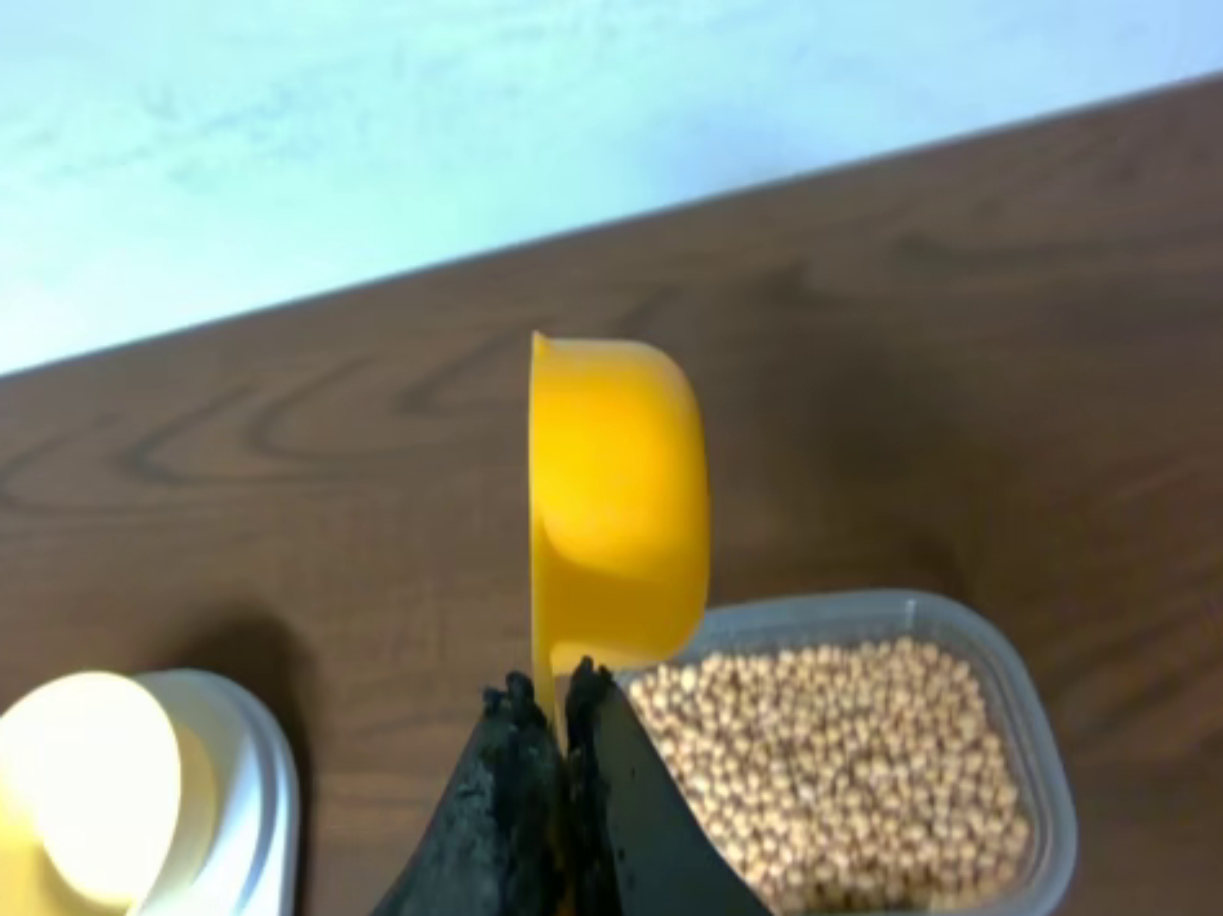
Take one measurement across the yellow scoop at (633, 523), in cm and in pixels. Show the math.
True size ≈ 2.2 cm
Edge pixels: (532, 523), (708, 523)
Size in pixels = 708 - 532 = 176 px
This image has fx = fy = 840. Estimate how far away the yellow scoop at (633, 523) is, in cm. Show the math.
Distance = focal length * true size / size in pixels = 840 * 2.2 / 176 = 10.5 cm
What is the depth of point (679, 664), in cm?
33.6
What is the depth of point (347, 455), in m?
0.503
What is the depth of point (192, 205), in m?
0.502
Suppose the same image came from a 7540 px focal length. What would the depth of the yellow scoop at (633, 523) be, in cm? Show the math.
Distance = focal length * true size / size in pixels = 7540 * 2.2 / 176 = 94.2 cm
